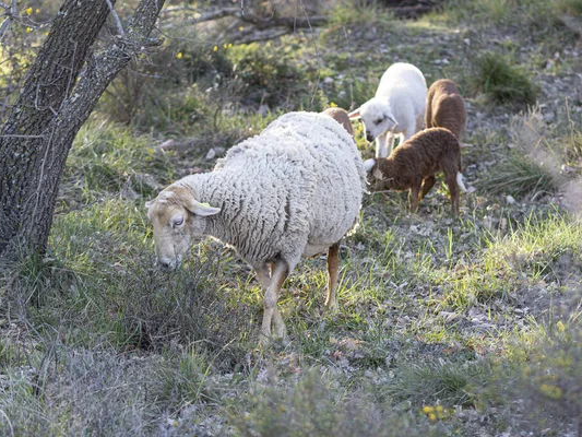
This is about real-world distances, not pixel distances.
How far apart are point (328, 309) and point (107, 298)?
1991mm

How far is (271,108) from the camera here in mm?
20923

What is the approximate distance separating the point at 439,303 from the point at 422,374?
3003mm

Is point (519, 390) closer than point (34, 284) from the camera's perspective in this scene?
Yes

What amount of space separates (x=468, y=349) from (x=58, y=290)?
9.77ft

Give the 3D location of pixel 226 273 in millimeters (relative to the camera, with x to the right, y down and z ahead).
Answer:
(-532, 456, 13706)

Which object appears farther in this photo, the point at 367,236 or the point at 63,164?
the point at 367,236

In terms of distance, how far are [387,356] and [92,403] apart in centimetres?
296

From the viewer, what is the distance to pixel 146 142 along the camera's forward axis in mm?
17725

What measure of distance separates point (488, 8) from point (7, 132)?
14.4 m

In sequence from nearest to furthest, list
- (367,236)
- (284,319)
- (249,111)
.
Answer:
1. (284,319)
2. (367,236)
3. (249,111)

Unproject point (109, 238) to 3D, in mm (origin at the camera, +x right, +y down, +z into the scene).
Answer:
(-1470, 164, 13460)

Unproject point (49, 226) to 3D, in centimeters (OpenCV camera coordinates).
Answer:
(-176, 6, 1212)

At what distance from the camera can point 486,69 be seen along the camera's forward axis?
814 inches

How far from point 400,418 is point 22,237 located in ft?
15.0

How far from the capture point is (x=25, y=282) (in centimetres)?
1169

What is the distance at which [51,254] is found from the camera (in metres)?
12.1

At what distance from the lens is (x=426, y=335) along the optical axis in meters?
11.8

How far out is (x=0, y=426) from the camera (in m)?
8.29

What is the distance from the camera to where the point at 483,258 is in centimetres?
1389

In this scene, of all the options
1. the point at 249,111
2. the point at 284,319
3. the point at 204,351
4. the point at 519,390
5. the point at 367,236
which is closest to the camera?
the point at 519,390

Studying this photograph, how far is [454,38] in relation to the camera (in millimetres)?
23881

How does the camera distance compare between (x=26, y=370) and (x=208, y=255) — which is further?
(x=208, y=255)
